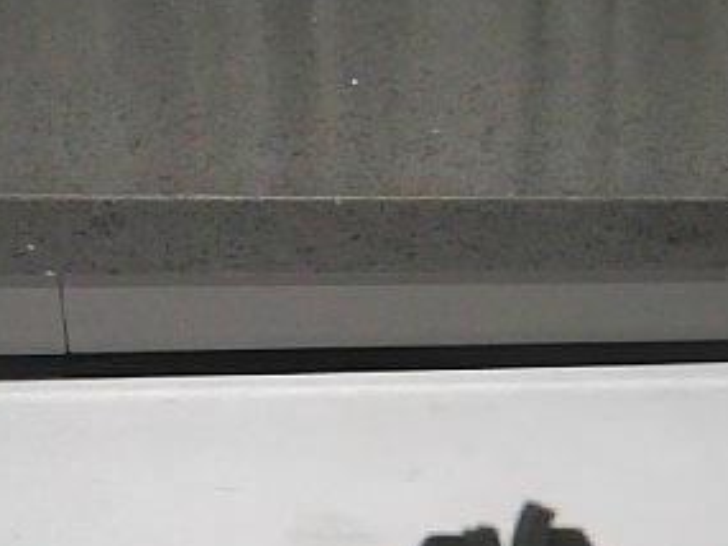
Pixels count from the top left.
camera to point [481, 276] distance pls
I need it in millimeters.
597 millimeters

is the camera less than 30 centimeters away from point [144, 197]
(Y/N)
N

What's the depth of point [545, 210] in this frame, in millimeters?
578 millimeters

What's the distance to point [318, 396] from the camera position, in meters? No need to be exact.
0.60 meters

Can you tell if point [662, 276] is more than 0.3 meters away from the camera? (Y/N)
Y

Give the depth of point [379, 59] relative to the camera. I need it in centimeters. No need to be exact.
75 centimeters

